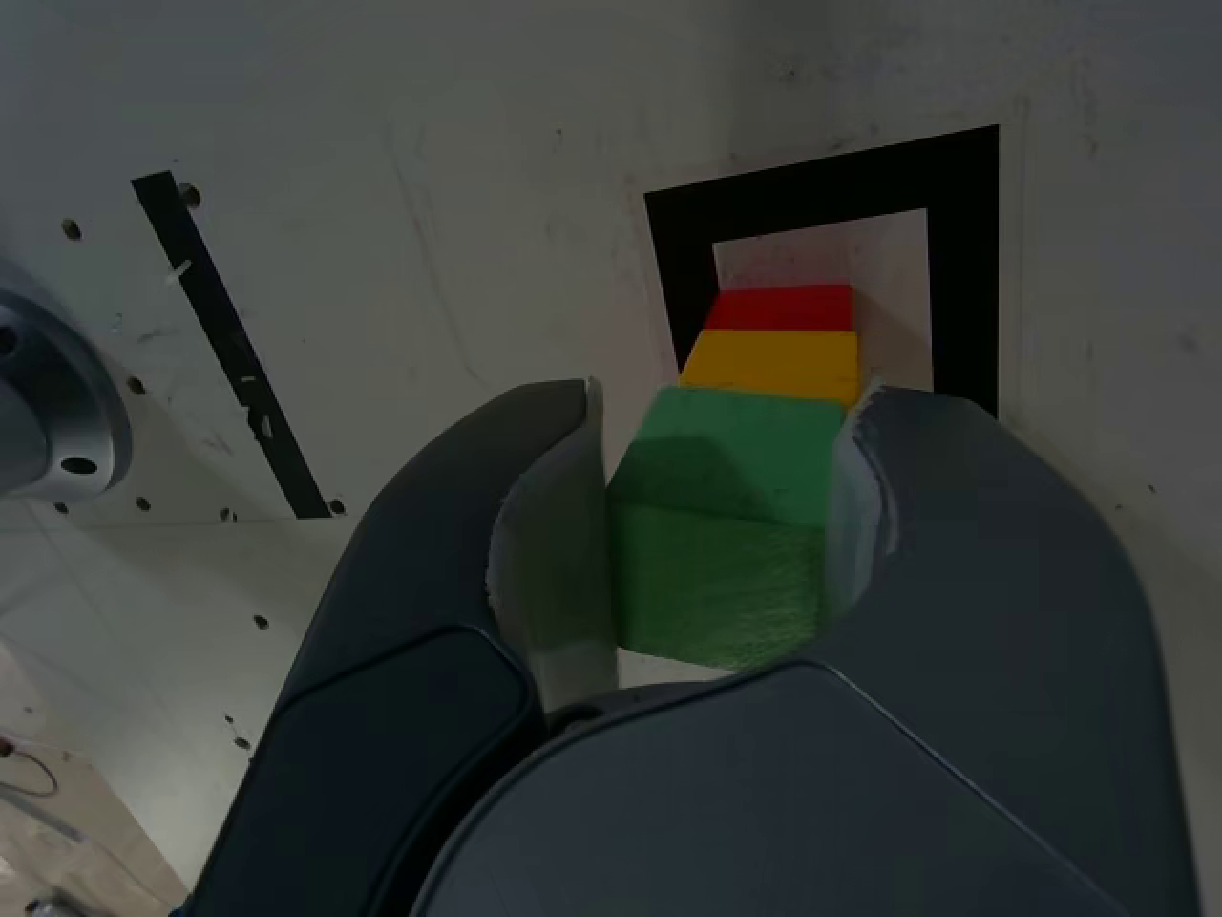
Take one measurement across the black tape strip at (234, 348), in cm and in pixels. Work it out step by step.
Physical size ~ 14.9 cm
Edge pixels: (151, 176), (316, 517)
Size in the image = sqrt((316 - 151)**2 + (517 - 176)**2) = 379 px
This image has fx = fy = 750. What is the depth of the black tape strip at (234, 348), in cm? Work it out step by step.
Distance from the camera = focal length * physical size / size in the image = 750 * 14.9 / 379 = 29.5 cm
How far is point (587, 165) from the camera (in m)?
0.23
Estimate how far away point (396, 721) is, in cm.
6.6
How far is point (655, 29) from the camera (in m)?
0.20
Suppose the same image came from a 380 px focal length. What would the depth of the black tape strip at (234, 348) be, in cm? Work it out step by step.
Distance from the camera = focal length * physical size / size in the image = 380 * 14.9 / 379 = 14.9 cm
